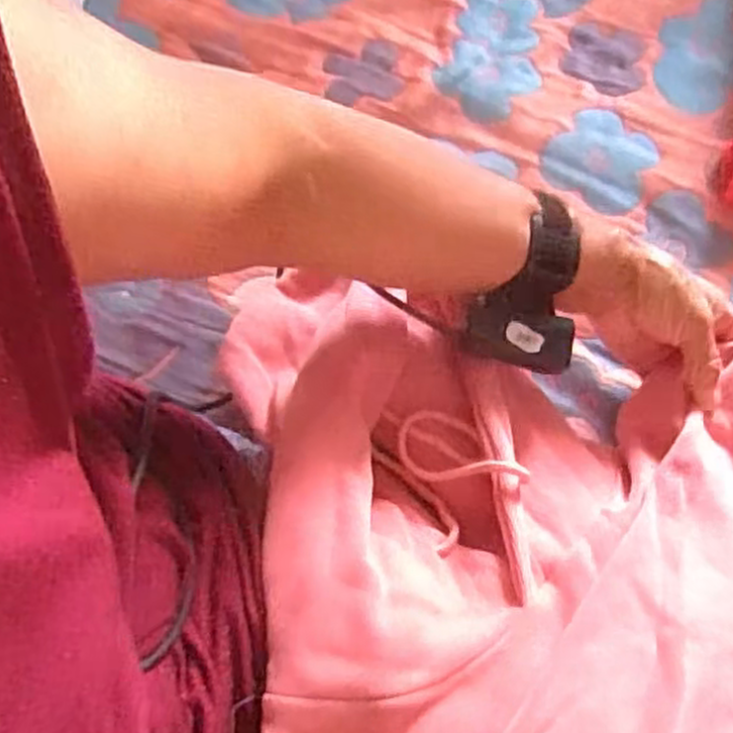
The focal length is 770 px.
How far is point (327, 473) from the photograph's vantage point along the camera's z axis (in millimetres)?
412

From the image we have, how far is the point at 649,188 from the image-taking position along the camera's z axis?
59.1 cm

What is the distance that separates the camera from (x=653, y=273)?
451 mm

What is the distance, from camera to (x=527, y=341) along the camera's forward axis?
446mm

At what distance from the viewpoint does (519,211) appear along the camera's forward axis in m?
0.42

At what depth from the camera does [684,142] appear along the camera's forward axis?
60.3 centimetres

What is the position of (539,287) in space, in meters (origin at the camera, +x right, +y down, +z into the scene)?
(0.106, -0.044, 0.451)

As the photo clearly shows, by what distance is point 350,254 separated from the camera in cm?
40.6

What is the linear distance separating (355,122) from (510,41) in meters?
0.34

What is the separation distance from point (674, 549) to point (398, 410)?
18.2cm

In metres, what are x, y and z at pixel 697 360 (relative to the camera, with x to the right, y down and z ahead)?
(0.215, -0.004, 0.464)

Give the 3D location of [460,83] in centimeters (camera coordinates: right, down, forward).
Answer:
(8.3, -21.9, 64.1)

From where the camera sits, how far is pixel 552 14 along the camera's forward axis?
0.66 meters

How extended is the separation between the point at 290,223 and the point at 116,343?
25.5 cm

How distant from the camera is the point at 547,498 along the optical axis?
442 millimetres
